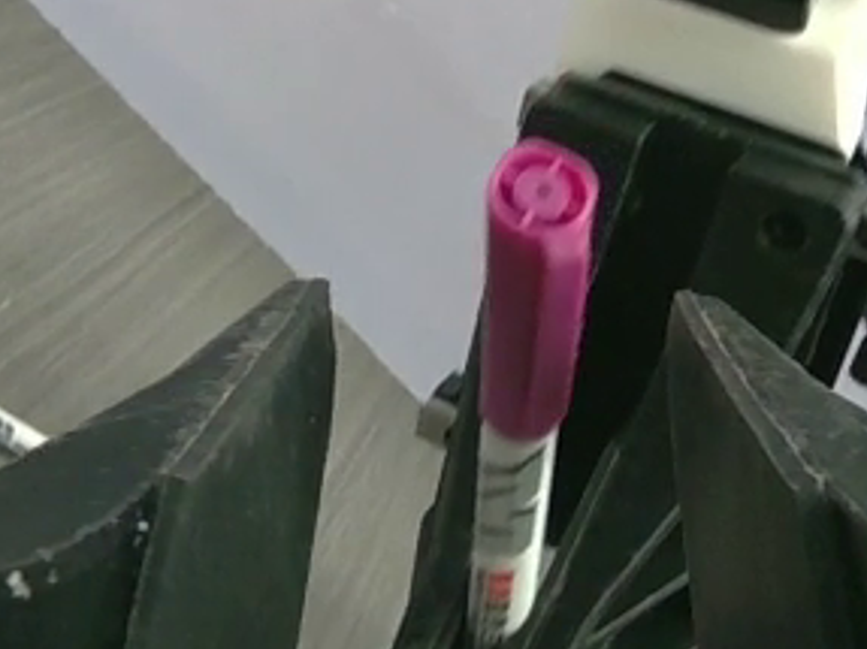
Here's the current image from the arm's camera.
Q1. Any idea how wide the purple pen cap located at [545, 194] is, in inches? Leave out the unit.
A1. 0.4

